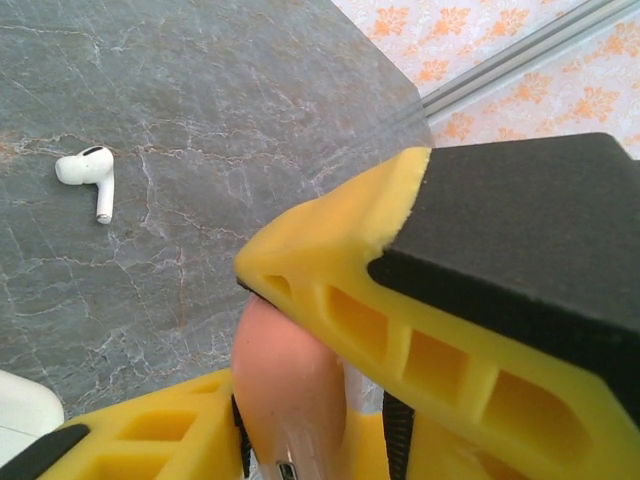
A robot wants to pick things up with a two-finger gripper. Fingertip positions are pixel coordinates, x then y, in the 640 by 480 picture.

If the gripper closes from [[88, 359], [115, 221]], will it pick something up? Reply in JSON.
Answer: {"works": false, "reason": "slips"}

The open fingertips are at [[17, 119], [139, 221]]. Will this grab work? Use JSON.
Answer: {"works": false, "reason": "slips"}

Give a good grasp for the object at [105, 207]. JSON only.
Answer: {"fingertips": [[48, 201], [116, 155]]}

